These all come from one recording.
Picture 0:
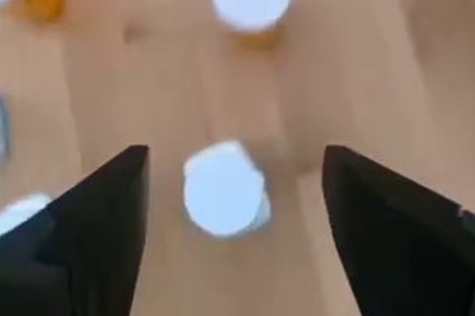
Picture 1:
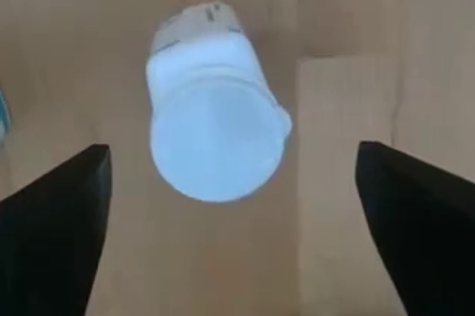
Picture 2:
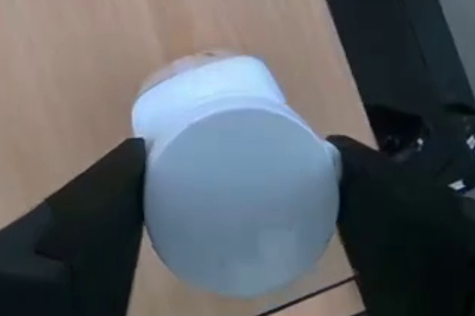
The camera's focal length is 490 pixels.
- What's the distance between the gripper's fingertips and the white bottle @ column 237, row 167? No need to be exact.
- 17 mm
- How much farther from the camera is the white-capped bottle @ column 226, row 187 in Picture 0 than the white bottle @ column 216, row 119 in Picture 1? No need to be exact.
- 100 mm
